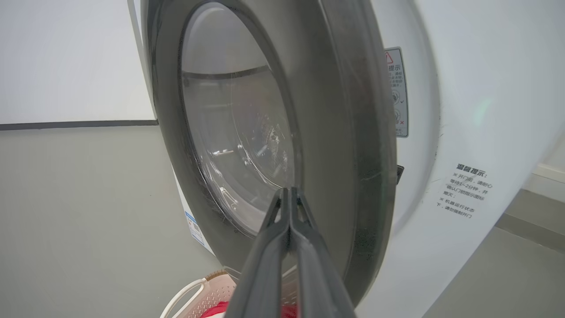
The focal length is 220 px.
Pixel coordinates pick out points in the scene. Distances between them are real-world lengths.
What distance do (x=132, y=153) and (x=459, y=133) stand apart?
1.378 meters

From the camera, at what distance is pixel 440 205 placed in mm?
198

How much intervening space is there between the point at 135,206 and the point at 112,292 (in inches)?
13.72

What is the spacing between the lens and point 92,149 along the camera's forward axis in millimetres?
1179

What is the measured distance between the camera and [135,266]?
2.040 ft

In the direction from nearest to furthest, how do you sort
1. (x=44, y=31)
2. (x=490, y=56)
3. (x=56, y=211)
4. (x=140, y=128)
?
1. (x=490, y=56)
2. (x=56, y=211)
3. (x=44, y=31)
4. (x=140, y=128)

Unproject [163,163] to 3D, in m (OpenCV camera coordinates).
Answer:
(-0.594, 0.016, 1.109)

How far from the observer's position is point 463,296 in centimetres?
58.6

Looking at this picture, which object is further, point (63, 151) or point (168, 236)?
point (63, 151)

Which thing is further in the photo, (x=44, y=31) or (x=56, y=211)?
(x=44, y=31)

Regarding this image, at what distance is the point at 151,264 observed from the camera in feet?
2.064

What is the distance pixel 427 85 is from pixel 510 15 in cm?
6.4

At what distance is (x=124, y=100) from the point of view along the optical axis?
4.129ft

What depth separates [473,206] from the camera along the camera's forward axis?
6.94 inches

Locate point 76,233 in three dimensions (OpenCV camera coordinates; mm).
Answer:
(-680, 247, 706)

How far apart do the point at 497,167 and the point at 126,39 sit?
5.040 ft

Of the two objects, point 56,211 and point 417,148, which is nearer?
point 417,148

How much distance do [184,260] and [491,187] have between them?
719 millimetres

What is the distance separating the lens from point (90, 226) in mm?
738

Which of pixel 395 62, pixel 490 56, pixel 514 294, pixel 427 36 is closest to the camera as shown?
pixel 490 56

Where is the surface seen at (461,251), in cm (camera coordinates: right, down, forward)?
(16.9, 8.4, 19.3)

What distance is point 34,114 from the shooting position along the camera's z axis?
107.7 cm

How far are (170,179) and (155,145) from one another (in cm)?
39.2
